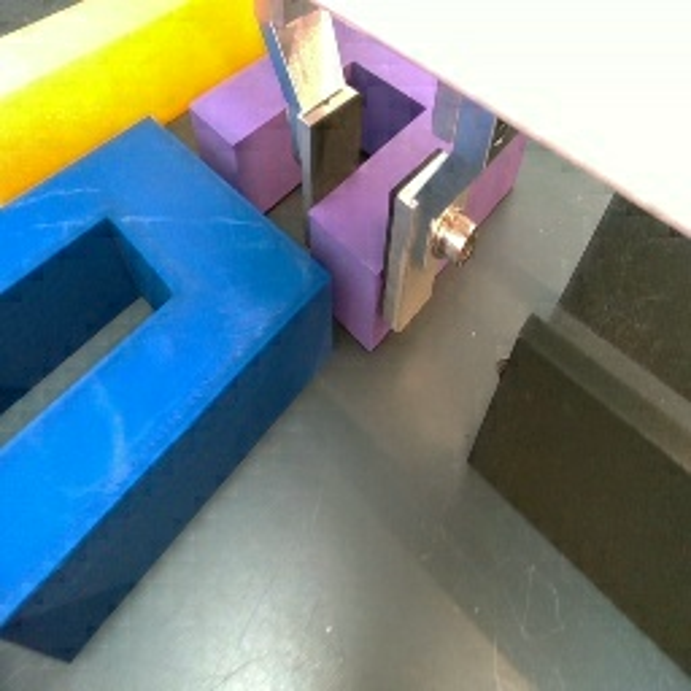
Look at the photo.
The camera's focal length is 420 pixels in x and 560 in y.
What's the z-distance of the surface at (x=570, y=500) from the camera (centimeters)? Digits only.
10.5
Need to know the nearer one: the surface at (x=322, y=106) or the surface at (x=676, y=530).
surface at (x=676, y=530)
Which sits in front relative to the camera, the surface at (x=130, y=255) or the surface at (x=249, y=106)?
surface at (x=130, y=255)
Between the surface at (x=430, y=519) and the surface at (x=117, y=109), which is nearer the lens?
surface at (x=430, y=519)
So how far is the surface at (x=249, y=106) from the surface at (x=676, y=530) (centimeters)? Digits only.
18.0
